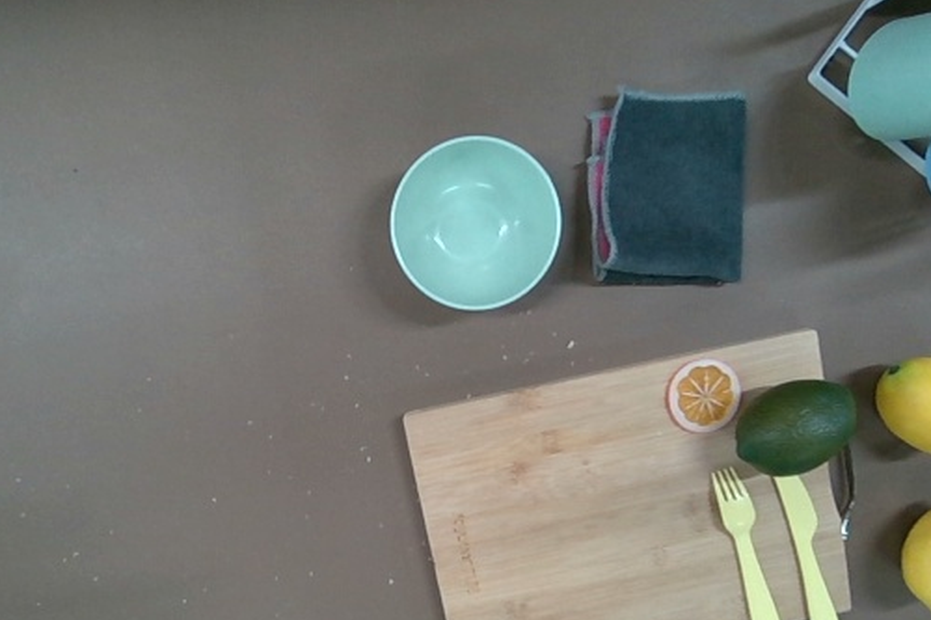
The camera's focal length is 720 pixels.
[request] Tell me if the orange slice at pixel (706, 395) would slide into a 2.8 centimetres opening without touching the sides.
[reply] No
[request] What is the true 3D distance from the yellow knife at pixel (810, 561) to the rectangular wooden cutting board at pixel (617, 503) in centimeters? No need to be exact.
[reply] 17
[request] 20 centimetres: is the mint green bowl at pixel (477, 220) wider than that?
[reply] No
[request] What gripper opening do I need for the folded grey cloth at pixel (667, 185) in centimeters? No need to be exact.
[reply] 12
